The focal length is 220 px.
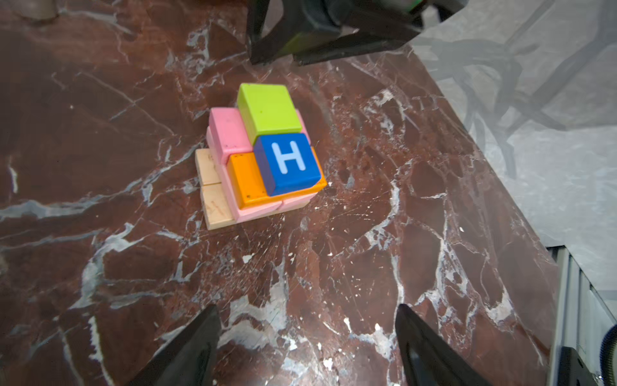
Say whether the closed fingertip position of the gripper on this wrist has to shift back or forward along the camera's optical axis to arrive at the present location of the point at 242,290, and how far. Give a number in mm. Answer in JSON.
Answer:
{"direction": "forward", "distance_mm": 46}

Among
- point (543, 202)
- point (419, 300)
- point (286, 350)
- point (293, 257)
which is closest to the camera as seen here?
point (286, 350)

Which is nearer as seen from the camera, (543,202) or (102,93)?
(102,93)

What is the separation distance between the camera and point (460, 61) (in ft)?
1.435

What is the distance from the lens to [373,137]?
26.2 centimetres

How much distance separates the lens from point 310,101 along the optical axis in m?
0.234

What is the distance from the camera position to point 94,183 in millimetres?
125

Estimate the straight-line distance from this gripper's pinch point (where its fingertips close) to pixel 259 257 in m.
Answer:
0.068

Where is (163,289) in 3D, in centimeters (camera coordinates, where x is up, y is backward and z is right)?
(-5.1, -12.2, -8.2)

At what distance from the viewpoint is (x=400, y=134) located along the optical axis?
0.962 ft

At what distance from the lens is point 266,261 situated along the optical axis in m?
0.154

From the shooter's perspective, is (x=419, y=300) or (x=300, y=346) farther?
(x=419, y=300)

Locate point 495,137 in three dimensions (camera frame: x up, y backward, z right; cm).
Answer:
(10.3, -43.8, 38.1)

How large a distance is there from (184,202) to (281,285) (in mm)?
85

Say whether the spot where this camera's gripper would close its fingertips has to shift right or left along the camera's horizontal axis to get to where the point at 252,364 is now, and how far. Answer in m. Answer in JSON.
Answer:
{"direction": "left", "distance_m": 0.032}

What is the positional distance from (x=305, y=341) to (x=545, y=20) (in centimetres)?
55.3

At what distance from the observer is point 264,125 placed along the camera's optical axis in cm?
12.0

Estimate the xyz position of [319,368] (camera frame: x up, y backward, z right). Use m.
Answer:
(-0.111, -0.145, 0.008)

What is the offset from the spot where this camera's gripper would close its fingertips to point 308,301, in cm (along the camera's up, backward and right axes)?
(-2.4, -6.3, 0.2)

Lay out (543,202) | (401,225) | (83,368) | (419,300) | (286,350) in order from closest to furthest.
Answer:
(83,368) < (286,350) < (419,300) < (401,225) < (543,202)

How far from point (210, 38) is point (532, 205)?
0.607 meters

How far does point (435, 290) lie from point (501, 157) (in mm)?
381

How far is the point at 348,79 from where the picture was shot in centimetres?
28.2

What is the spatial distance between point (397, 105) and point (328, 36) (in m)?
0.267

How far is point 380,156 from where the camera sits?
255 mm

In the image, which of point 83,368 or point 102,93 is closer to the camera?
point 83,368

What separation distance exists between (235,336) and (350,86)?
0.902 feet
